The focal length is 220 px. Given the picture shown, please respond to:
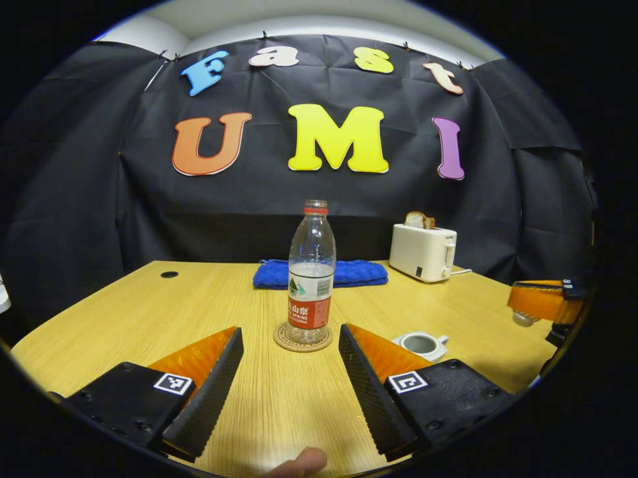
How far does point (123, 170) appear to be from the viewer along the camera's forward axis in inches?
19.45

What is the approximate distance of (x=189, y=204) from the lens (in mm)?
583

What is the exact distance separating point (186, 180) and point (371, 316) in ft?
2.256

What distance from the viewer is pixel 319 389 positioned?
176 millimetres

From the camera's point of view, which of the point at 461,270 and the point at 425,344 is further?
the point at 461,270

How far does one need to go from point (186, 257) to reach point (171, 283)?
0.244 m

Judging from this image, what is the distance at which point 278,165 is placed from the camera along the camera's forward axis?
62.3 cm

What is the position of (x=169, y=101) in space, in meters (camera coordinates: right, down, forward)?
(-0.560, -0.632, 0.507)

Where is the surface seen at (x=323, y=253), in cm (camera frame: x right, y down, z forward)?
(0.6, 1.9, 24.1)

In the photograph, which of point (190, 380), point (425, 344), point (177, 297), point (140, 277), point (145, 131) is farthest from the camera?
point (145, 131)

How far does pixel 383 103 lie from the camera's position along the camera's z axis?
24.87 inches

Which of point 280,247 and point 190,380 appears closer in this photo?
point 190,380

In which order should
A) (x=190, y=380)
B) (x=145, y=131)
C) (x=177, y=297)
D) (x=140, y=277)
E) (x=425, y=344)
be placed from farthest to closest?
(x=145, y=131) → (x=140, y=277) → (x=177, y=297) → (x=425, y=344) → (x=190, y=380)

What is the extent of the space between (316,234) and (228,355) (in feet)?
0.564

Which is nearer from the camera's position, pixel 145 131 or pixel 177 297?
pixel 177 297

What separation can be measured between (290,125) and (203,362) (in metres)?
0.736

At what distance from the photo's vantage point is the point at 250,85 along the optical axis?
56.4cm

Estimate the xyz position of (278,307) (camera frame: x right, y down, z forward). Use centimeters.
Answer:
(-7.4, 14.5, 37.0)

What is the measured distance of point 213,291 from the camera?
1.355 ft

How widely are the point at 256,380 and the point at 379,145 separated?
2.572 ft

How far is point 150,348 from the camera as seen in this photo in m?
0.181

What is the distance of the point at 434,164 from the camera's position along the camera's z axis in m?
0.663

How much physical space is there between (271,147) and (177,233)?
0.453m
